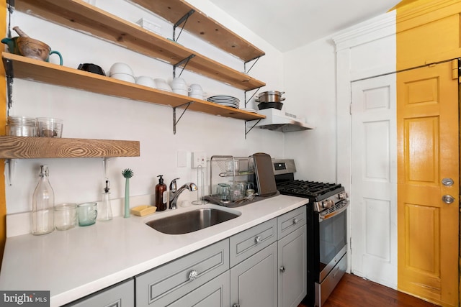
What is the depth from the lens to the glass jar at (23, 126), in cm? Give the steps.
Edges: (6, 126), (36, 126)
True size across the view ~ 12.8 cm
Size in the image = 36 - 6 = 30 px
Focal length ~ 200 px
Depth = focal length * true size / size in the image = 200 * 12.8 / 30 = 85.3 cm
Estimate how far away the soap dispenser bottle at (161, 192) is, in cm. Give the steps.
Edges: (161, 174), (160, 211)
True size across the view ~ 25.2 cm
Size in the image = sqrt((161 - 160)**2 + (211 - 174)**2) = 37 px
Depth = focal length * true size / size in the image = 200 * 25.2 / 37 = 136.2 cm
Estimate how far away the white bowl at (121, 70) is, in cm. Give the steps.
Edges: (109, 70), (132, 70)
True size across the view ~ 13.2 cm
Size in the image = 132 - 109 = 23 px
Depth = focal length * true size / size in the image = 200 * 13.2 / 23 = 114.8 cm
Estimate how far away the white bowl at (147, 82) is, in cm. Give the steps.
Edges: (135, 79), (155, 84)
True size across the view ~ 12.4 cm
Size in the image = sqrt((155 - 135)**2 + (84 - 79)**2) = 21 px
Depth = focal length * true size / size in the image = 200 * 12.4 / 21 = 118.1 cm
